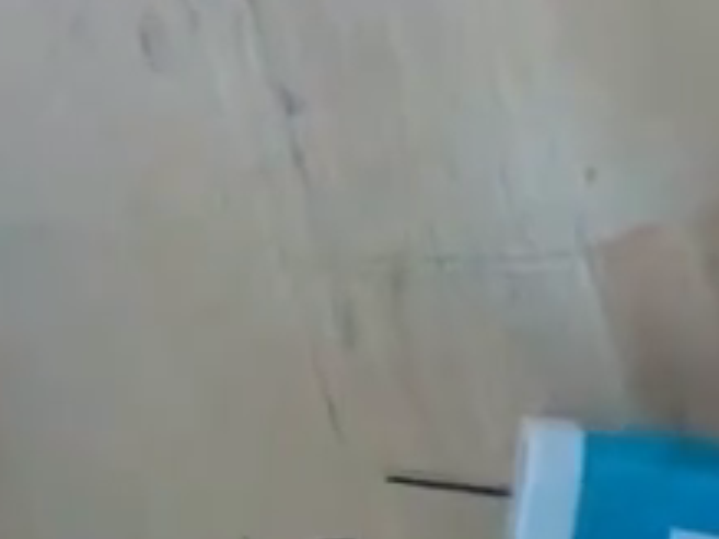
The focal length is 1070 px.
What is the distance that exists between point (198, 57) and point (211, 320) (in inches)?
1.73

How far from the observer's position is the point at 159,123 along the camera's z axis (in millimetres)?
188

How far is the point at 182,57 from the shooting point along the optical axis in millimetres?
189

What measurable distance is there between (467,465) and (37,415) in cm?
7.1

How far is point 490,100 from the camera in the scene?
0.181 m

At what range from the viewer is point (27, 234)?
18.7 centimetres

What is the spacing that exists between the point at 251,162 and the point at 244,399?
0.039 meters

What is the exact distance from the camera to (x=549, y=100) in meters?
0.180

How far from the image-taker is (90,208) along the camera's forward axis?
0.187 m

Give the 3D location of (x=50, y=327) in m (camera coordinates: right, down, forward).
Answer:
(-0.050, 0.010, 0.184)

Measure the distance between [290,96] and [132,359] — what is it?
0.166 ft

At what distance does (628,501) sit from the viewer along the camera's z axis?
12.4 cm

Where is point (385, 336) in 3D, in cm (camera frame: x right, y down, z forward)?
(0.5, 1.1, 17.7)

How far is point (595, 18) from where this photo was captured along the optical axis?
18.1 centimetres

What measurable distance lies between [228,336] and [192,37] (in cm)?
5.0

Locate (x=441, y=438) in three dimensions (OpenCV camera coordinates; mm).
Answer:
(14, 28, 173)

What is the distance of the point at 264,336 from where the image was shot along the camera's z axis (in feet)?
0.588

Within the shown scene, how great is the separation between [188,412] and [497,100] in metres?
0.073
